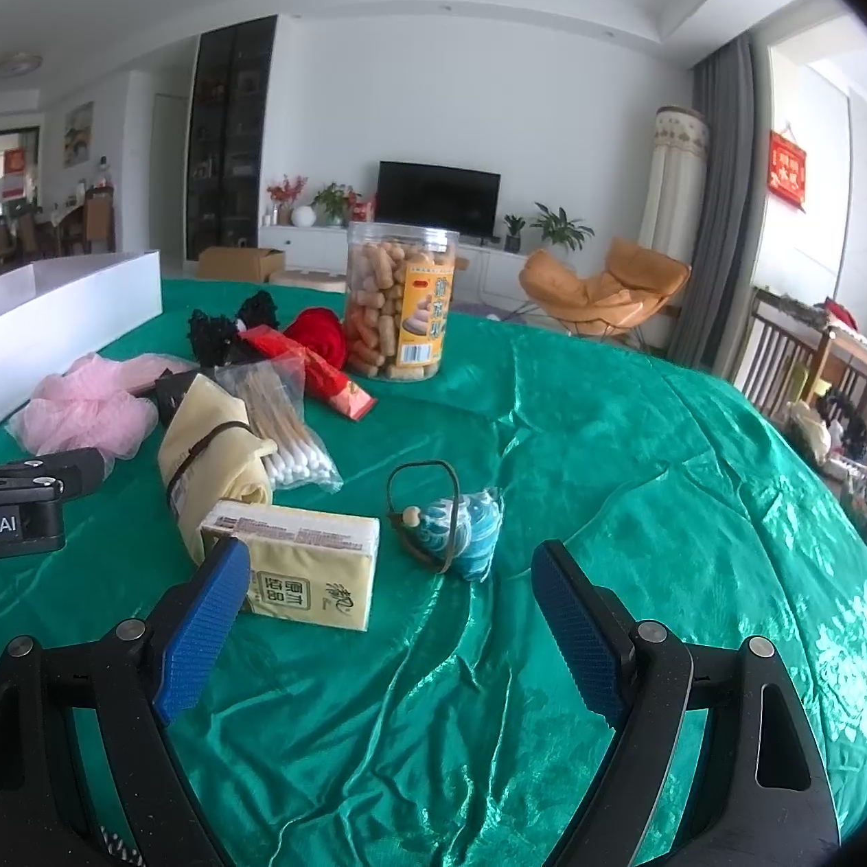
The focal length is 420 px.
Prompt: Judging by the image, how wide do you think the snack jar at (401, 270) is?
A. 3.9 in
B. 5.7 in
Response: A.

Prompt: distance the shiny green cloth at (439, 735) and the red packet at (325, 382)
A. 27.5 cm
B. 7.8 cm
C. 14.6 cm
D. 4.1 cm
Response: A.

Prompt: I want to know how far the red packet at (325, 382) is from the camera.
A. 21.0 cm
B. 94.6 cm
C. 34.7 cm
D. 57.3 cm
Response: C.

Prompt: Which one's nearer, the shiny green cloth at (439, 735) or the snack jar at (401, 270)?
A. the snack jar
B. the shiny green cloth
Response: B.

